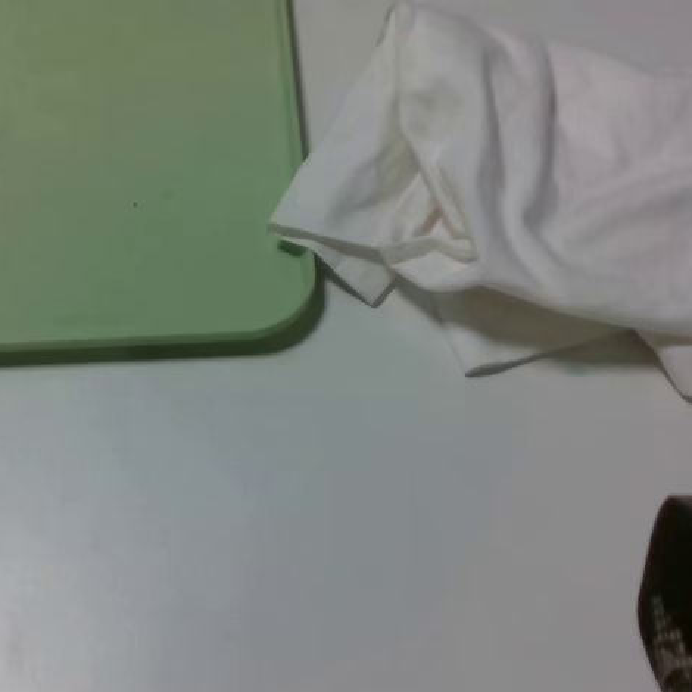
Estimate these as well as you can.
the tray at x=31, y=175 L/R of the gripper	Left.
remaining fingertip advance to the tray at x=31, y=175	0.31 m.
